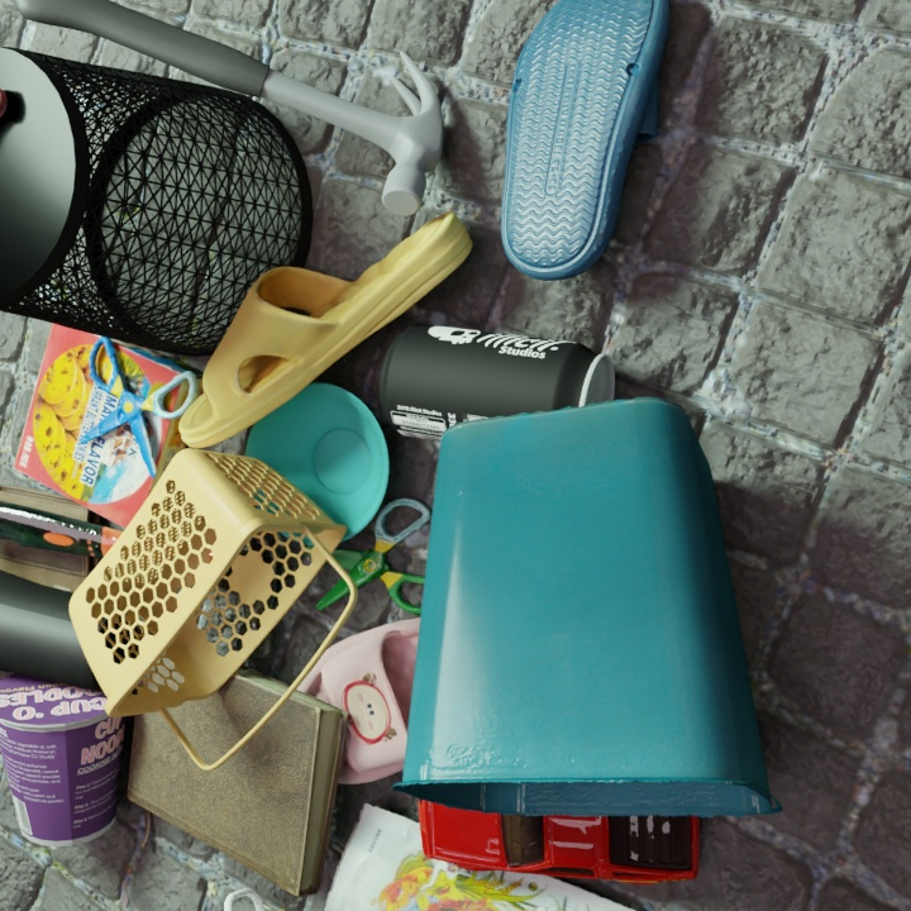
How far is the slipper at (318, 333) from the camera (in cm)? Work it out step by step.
Edges: (178, 429), (456, 215)
Actual size across the line of sight ~ 25.7 cm
Apparent size = sqrt((456 - 178)**2 + (429 - 215)**2) = 351 px
Focal length ~ 1160 px
Depth = focal length * actual size / apparent size = 1160 * 25.7 / 351 = 84.9 cm
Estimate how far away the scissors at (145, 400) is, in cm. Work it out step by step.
Edges: (89, 352), (198, 394)
Actual size across the line of sight ~ 9.4 cm
Apparent size = sqrt((198 - 89)**2 + (394 - 352)**2) = 117 px
Depth = focal length * actual size / apparent size = 1160 * 9.4 / 117 = 93.2 cm
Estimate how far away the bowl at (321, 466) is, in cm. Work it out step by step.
Edges: (256, 422), (372, 521)
Actual size across the line of sight ~ 11.6 cm
Apparent size = sqrt((372 - 256)**2 + (521 - 422)**2) = 153 px
Depth = focal length * actual size / apparent size = 1160 * 11.6 / 153 = 87.9 cm
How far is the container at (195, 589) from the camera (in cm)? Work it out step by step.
Edges: (286, 479), (112, 716)
Actual size across the line of sight ~ 20.9 cm
Apparent size = sqrt((286 - 112)**2 + (716 - 479)**2) = 294 px
Depth = focal length * actual size / apparent size = 1160 * 20.9 / 294 = 82.5 cm
